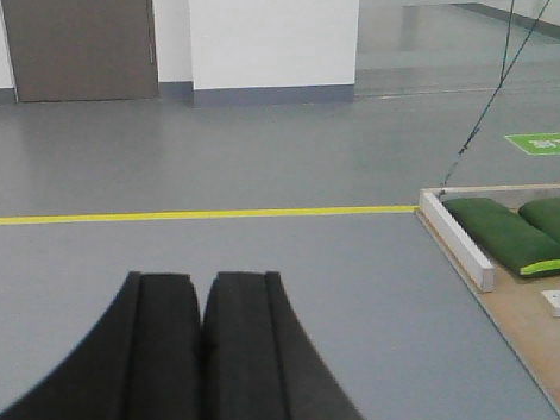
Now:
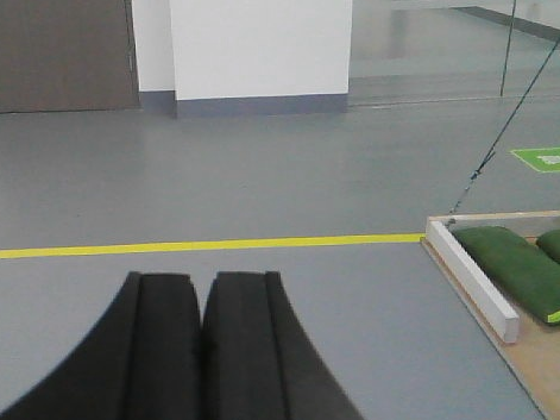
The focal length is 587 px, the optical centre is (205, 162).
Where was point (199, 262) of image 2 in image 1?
[212, 226]
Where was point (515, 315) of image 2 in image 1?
[491, 267]
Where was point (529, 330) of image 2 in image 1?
[505, 281]
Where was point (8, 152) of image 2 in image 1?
[39, 136]
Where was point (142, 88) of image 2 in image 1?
[161, 79]
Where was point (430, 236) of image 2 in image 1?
[422, 205]
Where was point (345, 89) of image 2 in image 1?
[352, 80]
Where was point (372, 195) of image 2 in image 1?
[373, 174]
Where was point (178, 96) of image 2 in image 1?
[196, 86]
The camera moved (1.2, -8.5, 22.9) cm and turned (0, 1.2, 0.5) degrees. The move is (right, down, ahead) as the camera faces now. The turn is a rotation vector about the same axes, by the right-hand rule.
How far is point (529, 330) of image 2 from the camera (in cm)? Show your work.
In image 1: (505, 281)
Lens distortion: small
With the camera's turn undone = (505, 281) rotated by (0, -1.2, -0.5) degrees = (491, 277)
Disparity in y = 277 - 330 = -53 px
Pixels from centre = 277 - 162 = 115 px
Depth = (focal length × move down - pixels from centre × move ahead) / disparity = (587 × (-8.5) - 115 × 22.9) / (-53) = (-4989.5 - 2633.5) / (-53) = -7623 / (-53) = 143.8 cm
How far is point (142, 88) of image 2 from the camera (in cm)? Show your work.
In image 1: (161, 79)
Lens distortion: small
With the camera's turn undone = (161, 79) rotated by (0, -1.2, -0.5) degrees = (148, 79)
Disparity in y = 79 - 88 = -9 px, too small to triangulate
Estimated depth ≈ 350.5 cm
